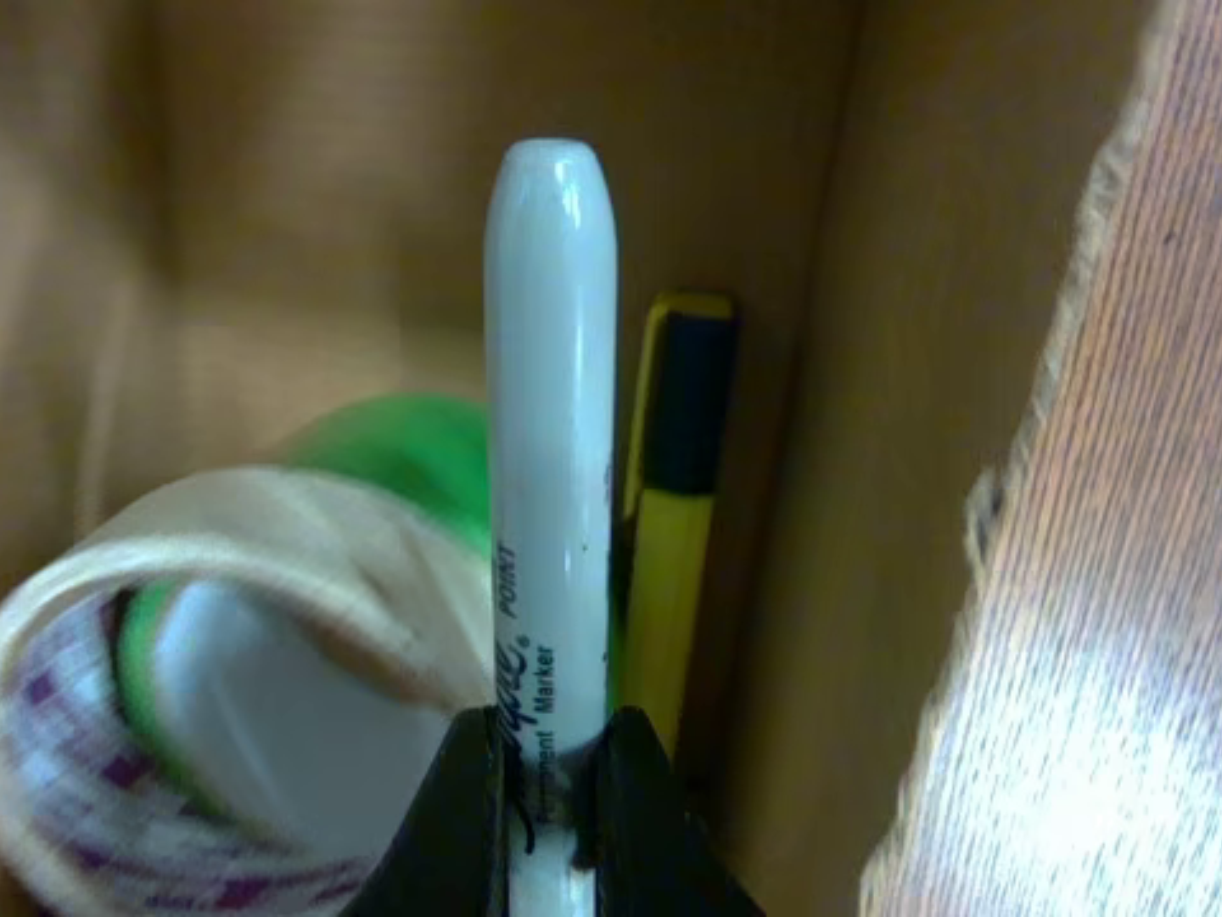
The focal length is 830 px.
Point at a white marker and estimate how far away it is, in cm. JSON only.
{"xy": [548, 233], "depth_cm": 6.6}
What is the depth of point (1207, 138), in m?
0.144
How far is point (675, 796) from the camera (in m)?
0.071
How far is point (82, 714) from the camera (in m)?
0.141
